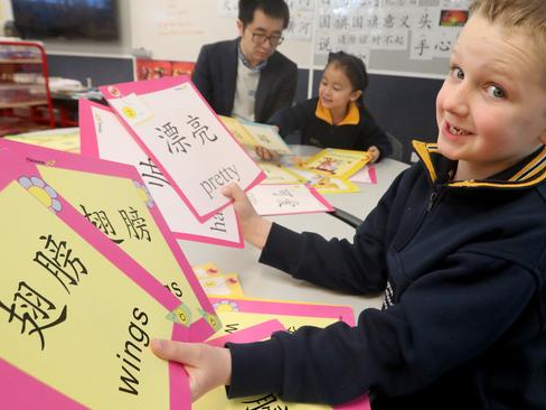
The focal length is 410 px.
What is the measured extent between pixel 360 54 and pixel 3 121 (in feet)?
8.20

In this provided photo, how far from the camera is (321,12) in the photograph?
8.91 feet

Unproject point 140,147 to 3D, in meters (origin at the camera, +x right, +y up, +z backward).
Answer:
(-0.23, 0.10, -0.72)

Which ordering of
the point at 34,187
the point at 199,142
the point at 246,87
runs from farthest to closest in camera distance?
the point at 246,87
the point at 199,142
the point at 34,187

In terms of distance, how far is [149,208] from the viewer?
0.49 m

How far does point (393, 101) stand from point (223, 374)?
2474 millimetres

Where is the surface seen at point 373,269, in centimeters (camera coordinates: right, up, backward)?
(18, -11, -72)

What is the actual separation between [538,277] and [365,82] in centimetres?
147

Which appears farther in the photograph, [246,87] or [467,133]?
[246,87]

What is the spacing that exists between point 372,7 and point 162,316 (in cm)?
265

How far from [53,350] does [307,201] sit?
0.85 m

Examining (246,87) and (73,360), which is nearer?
(73,360)

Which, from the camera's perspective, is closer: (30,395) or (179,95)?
(30,395)

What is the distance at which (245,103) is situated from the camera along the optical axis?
2.04 meters

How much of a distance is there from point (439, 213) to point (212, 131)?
1.45 ft

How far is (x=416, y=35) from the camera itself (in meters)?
2.47

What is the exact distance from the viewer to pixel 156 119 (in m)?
0.73

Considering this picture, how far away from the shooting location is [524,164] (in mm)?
544

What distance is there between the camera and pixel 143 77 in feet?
11.2

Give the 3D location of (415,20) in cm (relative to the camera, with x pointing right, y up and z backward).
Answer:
(86, 110, -246)

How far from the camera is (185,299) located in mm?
457

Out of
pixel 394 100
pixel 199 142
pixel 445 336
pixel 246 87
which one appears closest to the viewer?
pixel 445 336

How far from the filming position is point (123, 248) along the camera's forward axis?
42 cm
